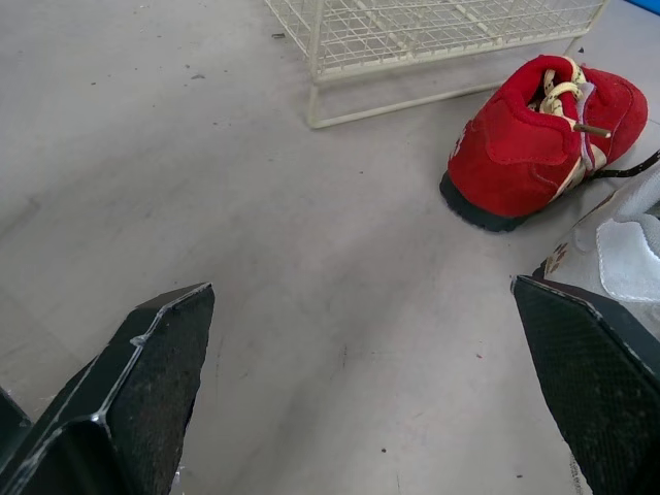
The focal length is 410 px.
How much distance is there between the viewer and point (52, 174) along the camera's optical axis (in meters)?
0.188

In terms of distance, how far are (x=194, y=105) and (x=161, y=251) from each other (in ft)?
0.314

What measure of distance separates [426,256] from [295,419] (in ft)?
0.309

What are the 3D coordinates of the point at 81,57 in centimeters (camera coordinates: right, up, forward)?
(-14.6, 11.5, 23.5)

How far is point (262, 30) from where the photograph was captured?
0.272 m

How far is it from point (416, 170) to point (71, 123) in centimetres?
18.3

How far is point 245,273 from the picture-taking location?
0.173m

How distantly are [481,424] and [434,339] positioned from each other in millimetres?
36

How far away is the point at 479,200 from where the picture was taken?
0.690ft

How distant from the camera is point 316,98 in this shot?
22.3cm

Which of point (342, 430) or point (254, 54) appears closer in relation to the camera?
point (342, 430)

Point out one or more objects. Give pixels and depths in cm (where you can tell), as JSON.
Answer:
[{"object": "worktop", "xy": [155, 155], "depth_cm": 20.1}, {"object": "wire basket", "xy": [411, 30]}]

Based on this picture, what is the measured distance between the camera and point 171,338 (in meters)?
0.077

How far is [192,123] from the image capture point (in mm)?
216

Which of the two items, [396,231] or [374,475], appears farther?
[396,231]

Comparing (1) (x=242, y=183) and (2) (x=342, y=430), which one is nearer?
(2) (x=342, y=430)

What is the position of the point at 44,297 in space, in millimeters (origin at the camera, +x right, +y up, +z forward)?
(-113, -18, 158)

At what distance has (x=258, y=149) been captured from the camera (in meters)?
0.212
